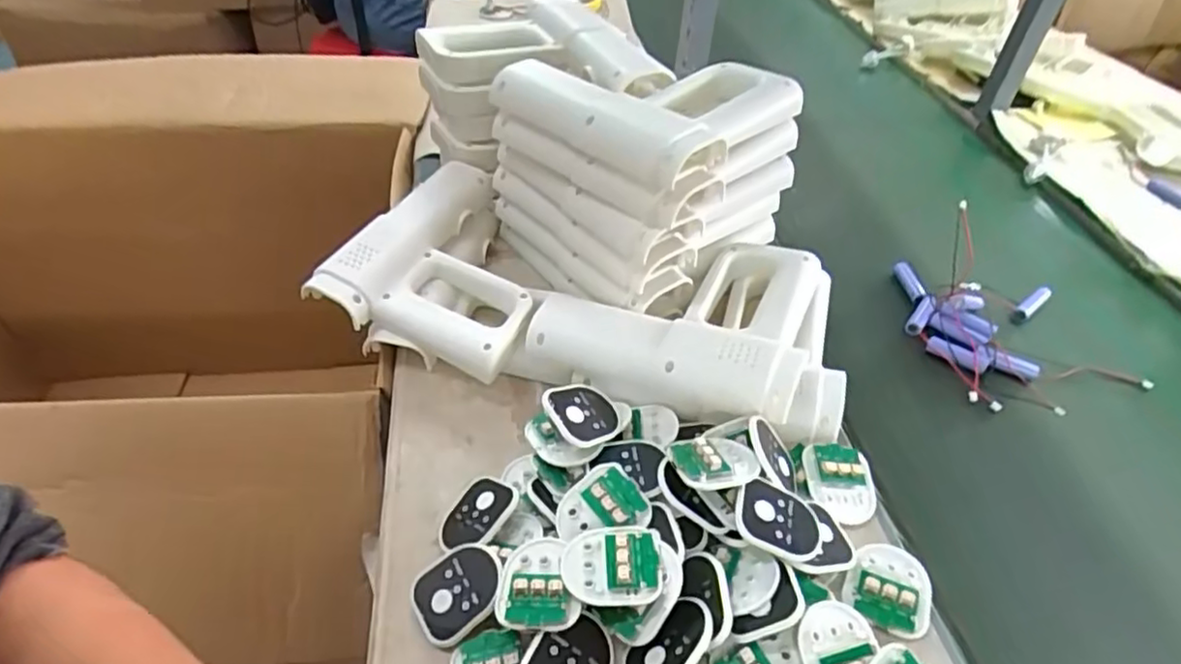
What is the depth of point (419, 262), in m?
0.559
